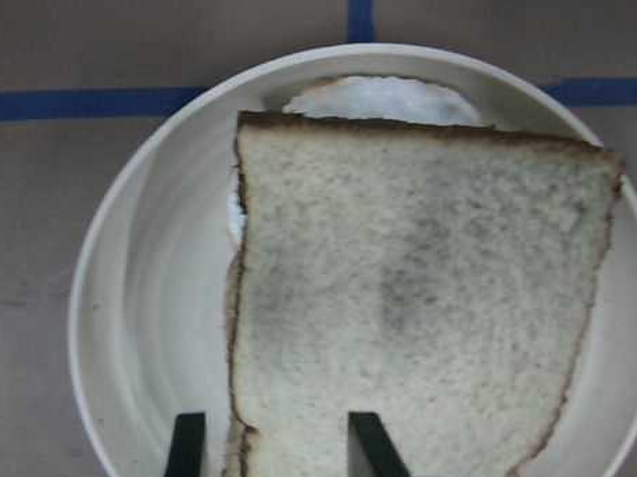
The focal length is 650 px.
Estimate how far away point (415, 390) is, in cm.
20.0
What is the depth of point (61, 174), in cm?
23.0
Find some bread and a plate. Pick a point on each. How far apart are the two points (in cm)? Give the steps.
Bread: pixel (418, 261), depth: about 18.9 cm
Plate: pixel (147, 333), depth: about 23.2 cm
Gap across the image: about 8.9 cm
Depth gap = 23.2 - 18.9 = 4.3 cm
Total distance = sqrt(gap across the image^2 + depth gap^2) = sqrt(8.9^2 + 4.3^2) = 9.9 cm
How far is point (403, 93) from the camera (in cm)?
20.3
